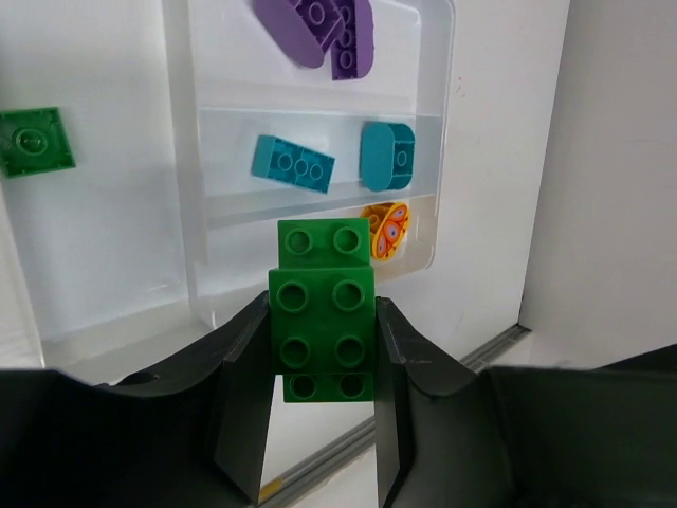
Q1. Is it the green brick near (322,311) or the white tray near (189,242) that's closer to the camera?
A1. green brick

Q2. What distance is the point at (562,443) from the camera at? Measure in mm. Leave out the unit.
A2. 30

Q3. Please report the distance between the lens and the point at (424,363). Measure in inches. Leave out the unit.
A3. 3.4

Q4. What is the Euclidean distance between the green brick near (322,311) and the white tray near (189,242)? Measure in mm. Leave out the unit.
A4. 205

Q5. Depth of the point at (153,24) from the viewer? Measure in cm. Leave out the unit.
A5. 25.3

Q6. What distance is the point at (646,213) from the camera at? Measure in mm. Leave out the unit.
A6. 674

